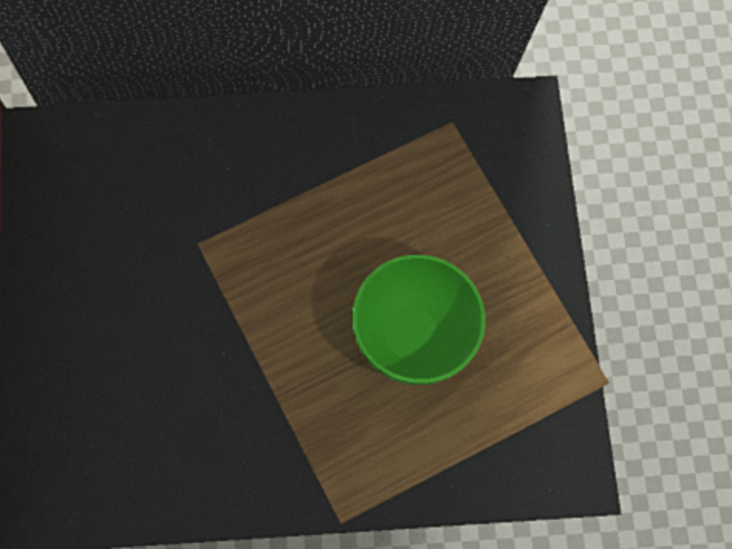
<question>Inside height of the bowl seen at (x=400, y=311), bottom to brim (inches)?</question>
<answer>3.1</answer>
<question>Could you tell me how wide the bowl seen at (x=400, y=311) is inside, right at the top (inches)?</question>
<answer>6.2</answer>
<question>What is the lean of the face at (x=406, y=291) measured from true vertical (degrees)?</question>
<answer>47</answer>
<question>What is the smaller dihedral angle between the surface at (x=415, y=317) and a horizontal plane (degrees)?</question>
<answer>0</answer>
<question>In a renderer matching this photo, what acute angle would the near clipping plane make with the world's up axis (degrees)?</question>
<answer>72</answer>
